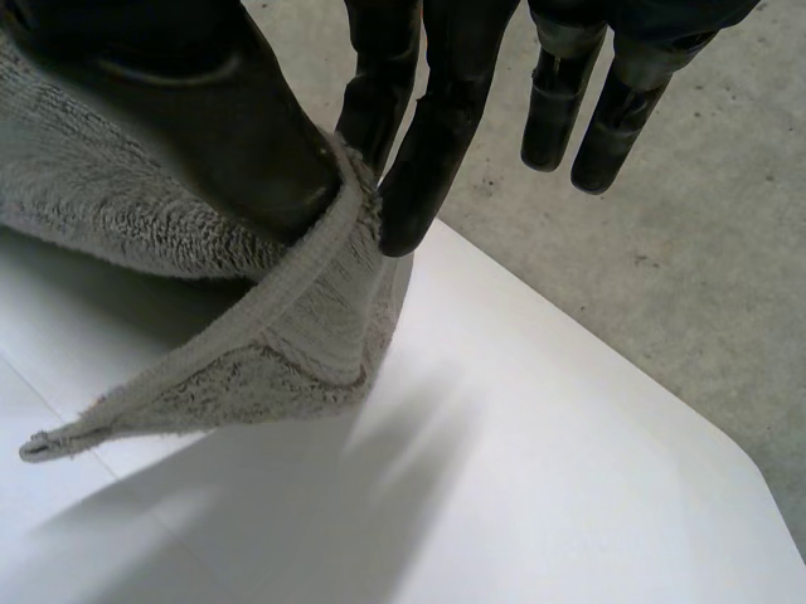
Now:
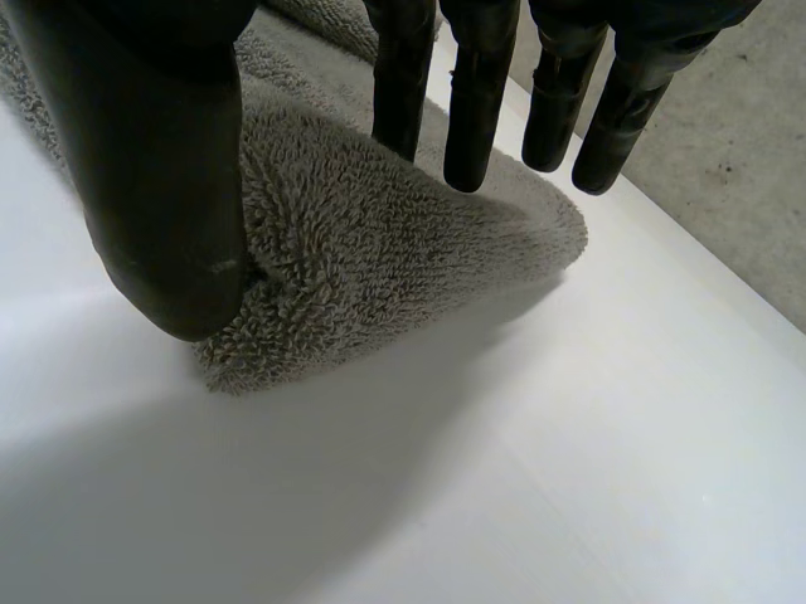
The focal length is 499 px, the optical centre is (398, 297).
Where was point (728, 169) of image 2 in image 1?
[490, 183]
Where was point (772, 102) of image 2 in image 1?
[511, 124]
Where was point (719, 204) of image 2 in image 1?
[489, 214]
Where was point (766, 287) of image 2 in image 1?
[537, 282]
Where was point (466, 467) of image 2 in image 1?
[82, 542]
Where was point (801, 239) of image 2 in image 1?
[554, 237]
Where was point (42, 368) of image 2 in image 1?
out of view
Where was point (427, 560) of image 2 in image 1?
out of view
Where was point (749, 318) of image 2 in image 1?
[513, 314]
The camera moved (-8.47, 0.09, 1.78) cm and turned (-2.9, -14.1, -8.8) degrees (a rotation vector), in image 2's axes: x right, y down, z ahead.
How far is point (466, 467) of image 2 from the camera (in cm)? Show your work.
Same point in image 1: (82, 542)
Lens distortion: small
Without the rotation = (82, 542) rotated by (2.9, 14.1, 8.8) degrees = (211, 450)
Parallax in x = 211 − 466 = -255 px
Pixels from centre = 211 − 398 = -187 px
Depth = (focal length × move right − pixels from centre × move ahead) ÷ parallax = (499 × (-8.47) − (-187) × 1.78) ÷ (-255) = (-4226.53 − (-332.86)) ÷ (-255) = -3893.67 ÷ (-255) = 15.3 cm
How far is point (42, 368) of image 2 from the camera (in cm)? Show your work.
Same point in image 1: out of view, so can't triangulate
Depth ≈ 11.3 cm
